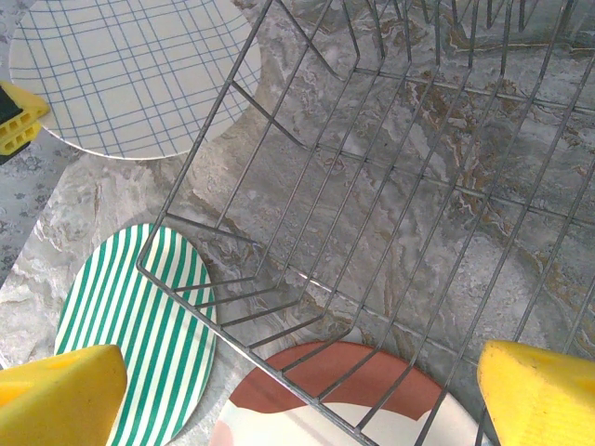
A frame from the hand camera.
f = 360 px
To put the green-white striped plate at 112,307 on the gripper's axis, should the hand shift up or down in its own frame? down
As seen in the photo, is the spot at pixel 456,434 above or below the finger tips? Below
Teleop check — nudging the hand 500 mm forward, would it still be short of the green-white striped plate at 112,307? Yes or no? No
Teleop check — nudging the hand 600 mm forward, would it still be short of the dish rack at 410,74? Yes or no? No
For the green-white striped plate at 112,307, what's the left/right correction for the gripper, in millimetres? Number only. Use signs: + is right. -222
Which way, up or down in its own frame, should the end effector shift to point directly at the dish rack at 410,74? up
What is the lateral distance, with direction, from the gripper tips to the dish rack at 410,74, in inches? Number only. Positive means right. 4.1
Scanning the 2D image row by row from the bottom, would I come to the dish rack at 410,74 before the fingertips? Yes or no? No
